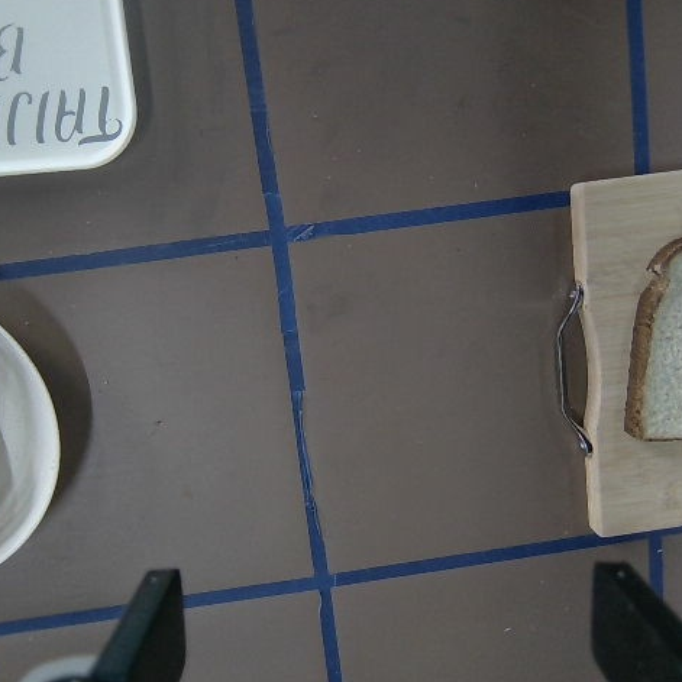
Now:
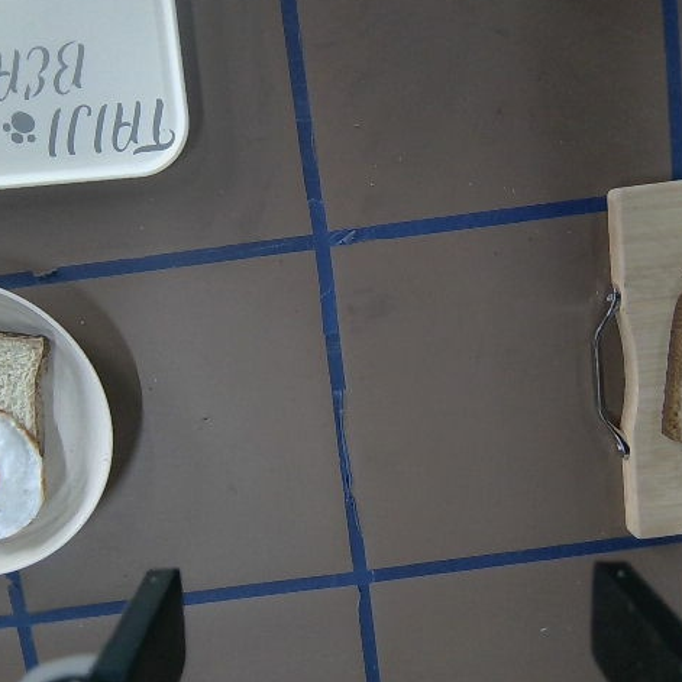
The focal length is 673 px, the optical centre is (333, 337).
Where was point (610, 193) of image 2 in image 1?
[573, 187]
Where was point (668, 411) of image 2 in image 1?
[630, 409]
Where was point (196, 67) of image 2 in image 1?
[144, 53]
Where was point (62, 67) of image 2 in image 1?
[0, 51]
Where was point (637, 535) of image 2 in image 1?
[600, 533]
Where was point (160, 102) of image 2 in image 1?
[105, 89]
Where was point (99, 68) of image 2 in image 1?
[39, 53]
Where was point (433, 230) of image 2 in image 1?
[394, 226]
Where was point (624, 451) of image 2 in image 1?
[587, 449]
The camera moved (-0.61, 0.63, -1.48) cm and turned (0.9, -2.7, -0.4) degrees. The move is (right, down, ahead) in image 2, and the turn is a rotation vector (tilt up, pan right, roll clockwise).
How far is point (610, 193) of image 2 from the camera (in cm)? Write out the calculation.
In image 1: (573, 187)
Lens distortion: small
With the camera's turn undone = (573, 187) rotated by (-0.9, 2.7, 0.4) degrees = (610, 197)
Shift in y = 197 − 193 = 4 px, too small to triangulate
Estimated depth ≈ 43.3 cm
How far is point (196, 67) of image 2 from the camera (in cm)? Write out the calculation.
In image 1: (144, 53)
Lens distortion: small
With the camera's turn undone = (144, 53) rotated by (-0.9, 2.7, 0.4) degrees = (181, 67)
Shift in x = 181 − 196 = -15 px
Pixels from centre = 181 − 333 = -152 px
Depth = (focal length × move right − pixels from centre × move ahead) ÷ shift = (673 × (-0.61) − (-152) × (-1.48)) ÷ (-15) = (-410.53 − 224.96) ÷ (-15) = -635.49 ÷ (-15) = 42.4 cm
